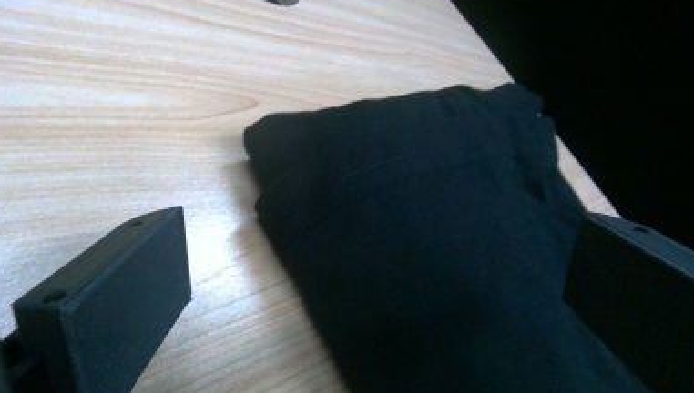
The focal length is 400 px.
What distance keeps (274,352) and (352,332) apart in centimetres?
2.3

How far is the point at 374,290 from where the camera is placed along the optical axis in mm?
106

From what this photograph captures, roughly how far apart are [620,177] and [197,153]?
93.5 centimetres

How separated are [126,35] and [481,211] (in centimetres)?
14.7

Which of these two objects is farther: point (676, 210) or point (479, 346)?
point (676, 210)

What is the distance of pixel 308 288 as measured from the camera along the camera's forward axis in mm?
119

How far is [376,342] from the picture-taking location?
105 millimetres

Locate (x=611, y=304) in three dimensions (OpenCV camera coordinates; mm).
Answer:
(50, 20, 76)

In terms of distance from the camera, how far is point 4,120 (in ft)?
0.345

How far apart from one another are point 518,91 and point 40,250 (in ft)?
0.674

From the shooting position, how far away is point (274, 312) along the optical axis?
0.387 ft

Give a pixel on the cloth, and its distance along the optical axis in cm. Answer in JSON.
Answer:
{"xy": [421, 237], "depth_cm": 11.4}

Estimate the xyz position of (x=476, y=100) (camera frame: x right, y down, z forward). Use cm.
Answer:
(5.7, -4.2, 17.5)

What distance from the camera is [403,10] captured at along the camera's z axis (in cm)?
31.9

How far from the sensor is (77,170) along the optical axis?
0.356ft

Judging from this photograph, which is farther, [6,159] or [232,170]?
[232,170]

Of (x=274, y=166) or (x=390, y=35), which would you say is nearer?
(x=274, y=166)

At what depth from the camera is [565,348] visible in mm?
105
